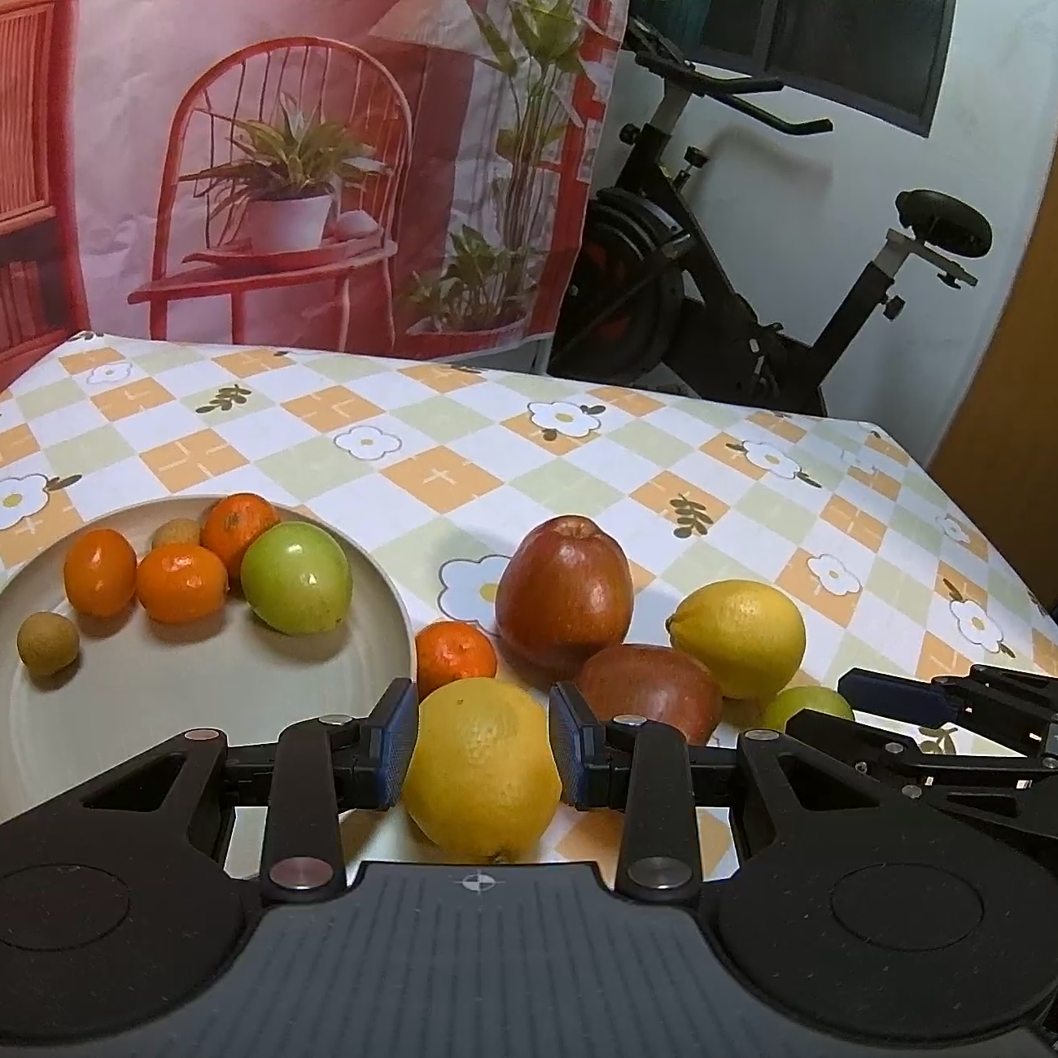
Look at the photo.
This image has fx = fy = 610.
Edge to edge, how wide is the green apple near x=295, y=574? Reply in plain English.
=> Somewhere near 1.8 inches.
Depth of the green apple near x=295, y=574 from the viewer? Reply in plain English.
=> Roughly 9.3 inches.
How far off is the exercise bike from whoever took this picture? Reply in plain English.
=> 52.4 inches.
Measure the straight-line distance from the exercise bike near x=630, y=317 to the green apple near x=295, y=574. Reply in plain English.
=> The distance is about 51.3 inches.
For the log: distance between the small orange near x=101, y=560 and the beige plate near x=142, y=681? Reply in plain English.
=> That's roughly 2.2 inches.
